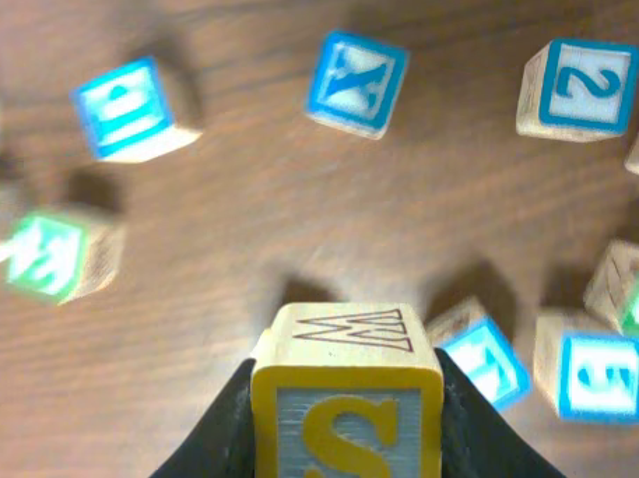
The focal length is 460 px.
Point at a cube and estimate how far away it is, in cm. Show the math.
Pixel: (347, 373)
Endpoints: (250, 392), (442, 392)
Size in pixels = 442 - 250 = 192 px
Actual size: about 3.2 cm
Distance from the camera = focal length * actual size / size in pixels = 460 * 3.2 / 192 = 7.7 cm
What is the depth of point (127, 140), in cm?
17.9
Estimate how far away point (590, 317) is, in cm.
18.1
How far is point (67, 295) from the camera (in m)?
0.19
